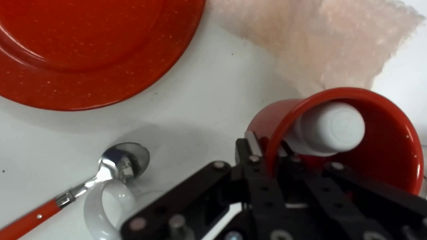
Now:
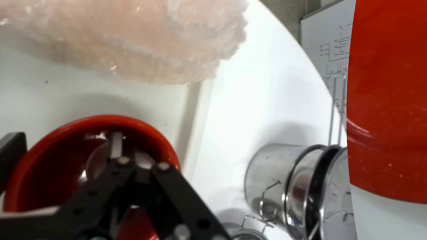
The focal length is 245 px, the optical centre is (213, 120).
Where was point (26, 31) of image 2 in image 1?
out of view
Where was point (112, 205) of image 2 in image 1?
on the gripper
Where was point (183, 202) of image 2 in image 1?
on the gripper
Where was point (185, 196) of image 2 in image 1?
on the gripper
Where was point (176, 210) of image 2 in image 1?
on the gripper
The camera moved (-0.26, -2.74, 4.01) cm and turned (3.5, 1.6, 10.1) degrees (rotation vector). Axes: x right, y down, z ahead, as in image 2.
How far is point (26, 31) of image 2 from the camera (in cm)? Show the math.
In image 1: out of view, so can't triangulate
Depth by eye ≈ 19.8 cm
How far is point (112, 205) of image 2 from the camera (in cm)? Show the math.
In image 1: it moves with the camera, so can't triangulate
Depth by eye ≈ 9.2 cm
